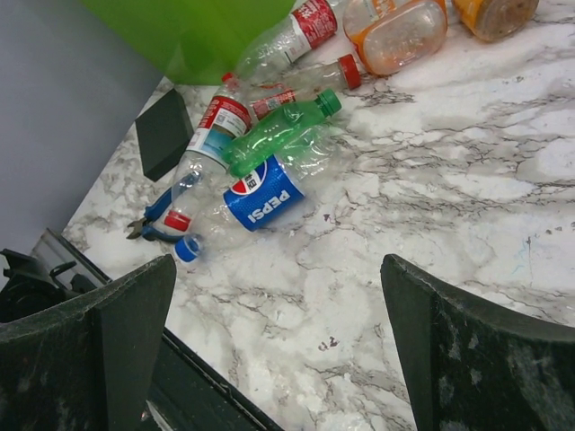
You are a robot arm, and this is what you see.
1. If objects are stored in an array ordered by image column, with index 0 at the left, which gets index 0: the red cap @ x=348, y=65 or the blue-capped Pepsi bottle @ x=225, y=226?
the blue-capped Pepsi bottle
2. From the camera's perspective, is 'to the right of the red cap @ x=348, y=65' a wrong description of where the blue-capped Pepsi bottle @ x=225, y=226 is?
yes
3. Tearing strips off a print of this image starting at its bottom, which of the green bottle @ x=250, y=150 or the blue-capped Pepsi bottle @ x=225, y=226 is torn away first?
the blue-capped Pepsi bottle
4. Scanning this photo from bottom to top, which of the green bottle @ x=250, y=150 or the red cap @ x=348, y=65 do you reach last?
the red cap
